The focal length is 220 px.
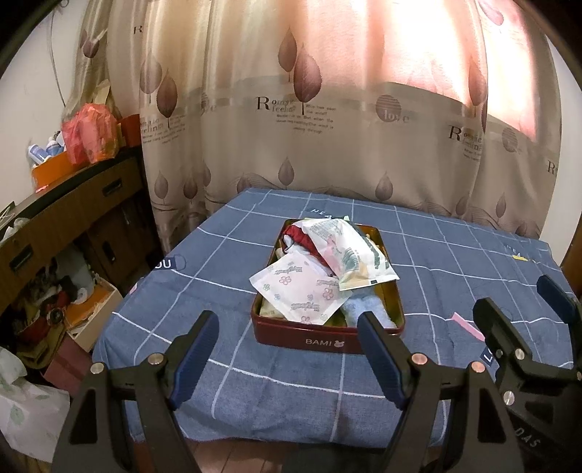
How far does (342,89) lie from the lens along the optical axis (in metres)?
0.421

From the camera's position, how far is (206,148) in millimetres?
583

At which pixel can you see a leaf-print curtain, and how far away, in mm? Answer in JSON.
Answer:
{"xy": [291, 109], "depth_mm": 503}

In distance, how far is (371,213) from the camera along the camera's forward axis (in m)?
0.545

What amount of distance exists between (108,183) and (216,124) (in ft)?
1.418

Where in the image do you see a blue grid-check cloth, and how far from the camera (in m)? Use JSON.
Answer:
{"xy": [226, 255], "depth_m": 0.399}

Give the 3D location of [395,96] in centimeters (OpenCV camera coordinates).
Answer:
(27.5, -39.1, 41.7)

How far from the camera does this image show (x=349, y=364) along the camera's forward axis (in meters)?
0.224

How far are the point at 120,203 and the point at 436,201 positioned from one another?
3.454 ft

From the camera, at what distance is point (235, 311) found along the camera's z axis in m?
0.292

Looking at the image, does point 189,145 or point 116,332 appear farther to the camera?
point 189,145

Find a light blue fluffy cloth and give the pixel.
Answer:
(378, 307)

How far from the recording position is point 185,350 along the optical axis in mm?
74

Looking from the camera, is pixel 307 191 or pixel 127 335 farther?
pixel 307 191

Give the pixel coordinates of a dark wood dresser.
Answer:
(73, 204)

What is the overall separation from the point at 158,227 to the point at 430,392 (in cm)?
82.0

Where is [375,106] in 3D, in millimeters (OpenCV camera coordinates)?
(220, -359, 440)

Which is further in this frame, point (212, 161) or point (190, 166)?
point (190, 166)

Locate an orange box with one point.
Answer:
[49, 169]

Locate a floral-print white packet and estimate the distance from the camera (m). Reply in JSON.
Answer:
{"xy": [302, 291], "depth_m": 0.251}

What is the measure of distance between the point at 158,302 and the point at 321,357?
0.805 feet

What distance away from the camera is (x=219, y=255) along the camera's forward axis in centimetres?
39.8

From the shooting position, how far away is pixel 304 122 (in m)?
0.508
